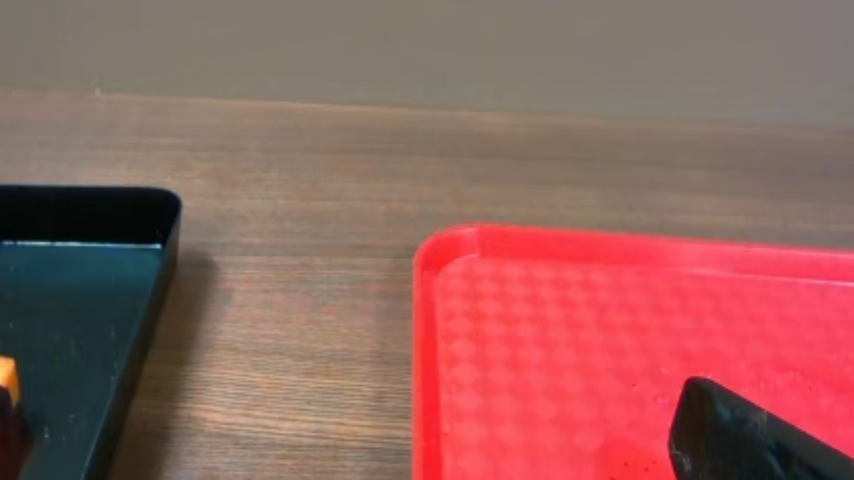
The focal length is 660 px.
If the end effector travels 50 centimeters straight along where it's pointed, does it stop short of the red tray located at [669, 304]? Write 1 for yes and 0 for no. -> 0
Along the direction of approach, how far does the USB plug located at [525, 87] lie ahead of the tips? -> There isn't a USB plug in this view.
